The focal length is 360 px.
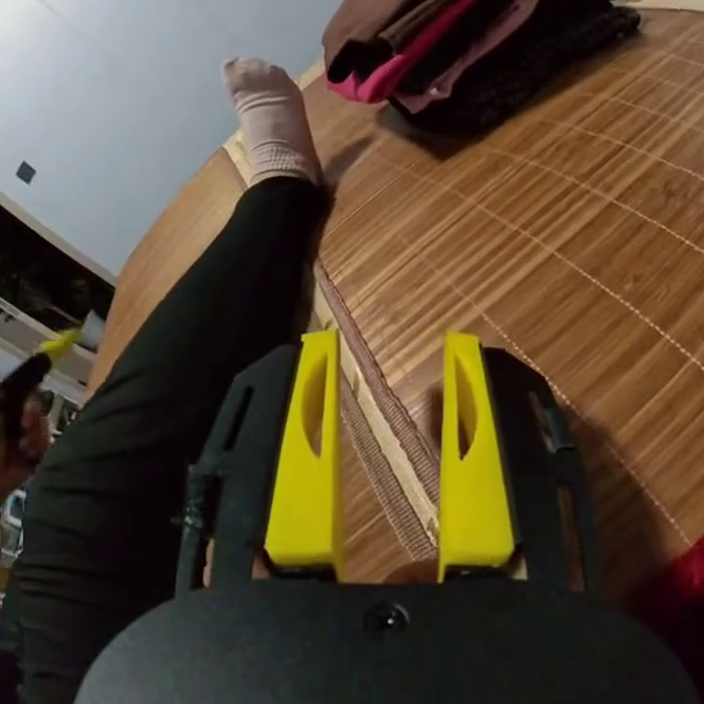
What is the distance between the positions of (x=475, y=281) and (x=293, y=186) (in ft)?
1.09

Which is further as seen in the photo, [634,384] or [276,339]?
[276,339]

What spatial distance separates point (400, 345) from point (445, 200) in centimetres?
17.7

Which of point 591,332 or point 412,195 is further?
point 412,195

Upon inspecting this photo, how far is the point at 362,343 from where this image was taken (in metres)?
0.34

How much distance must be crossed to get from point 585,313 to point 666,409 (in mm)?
86

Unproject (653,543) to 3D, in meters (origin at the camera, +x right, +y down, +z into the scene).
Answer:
(0.154, 0.102, 0.128)

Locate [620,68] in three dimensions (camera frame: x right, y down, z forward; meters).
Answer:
(0.322, -0.360, 0.281)

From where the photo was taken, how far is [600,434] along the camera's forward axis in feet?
0.57

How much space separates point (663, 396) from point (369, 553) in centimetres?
22.1

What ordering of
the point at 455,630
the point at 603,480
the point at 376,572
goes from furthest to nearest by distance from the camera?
the point at 376,572, the point at 603,480, the point at 455,630

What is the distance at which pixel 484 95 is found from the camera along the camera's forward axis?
0.36m

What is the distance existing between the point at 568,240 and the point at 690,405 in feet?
0.52

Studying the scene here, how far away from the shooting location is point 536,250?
0.848 ft

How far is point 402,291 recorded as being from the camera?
0.33 m

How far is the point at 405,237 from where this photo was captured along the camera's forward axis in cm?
37.1

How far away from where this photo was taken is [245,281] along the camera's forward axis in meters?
0.38

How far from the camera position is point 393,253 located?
1.215 ft

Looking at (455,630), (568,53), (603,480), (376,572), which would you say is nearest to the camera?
(455,630)

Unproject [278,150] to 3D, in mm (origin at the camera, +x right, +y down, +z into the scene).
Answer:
(-119, -308, 503)

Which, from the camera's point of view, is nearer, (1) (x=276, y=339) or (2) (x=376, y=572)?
(2) (x=376, y=572)

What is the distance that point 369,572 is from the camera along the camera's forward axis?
22.9 centimetres

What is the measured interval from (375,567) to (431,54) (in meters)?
0.51
